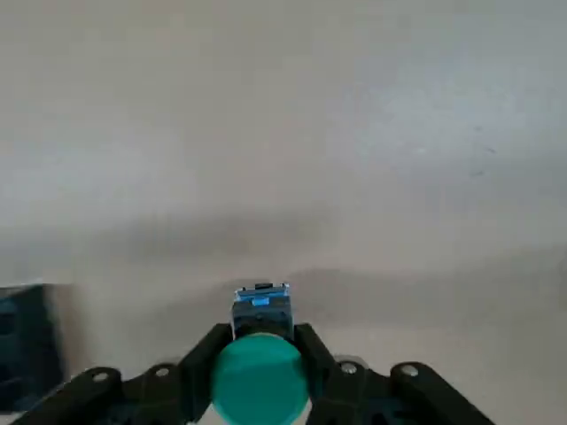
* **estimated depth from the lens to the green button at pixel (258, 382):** 0.115 m
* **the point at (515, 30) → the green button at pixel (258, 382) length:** 0.250 m
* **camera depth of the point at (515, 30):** 0.213 m
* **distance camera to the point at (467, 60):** 0.217 m
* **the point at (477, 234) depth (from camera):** 0.227 m
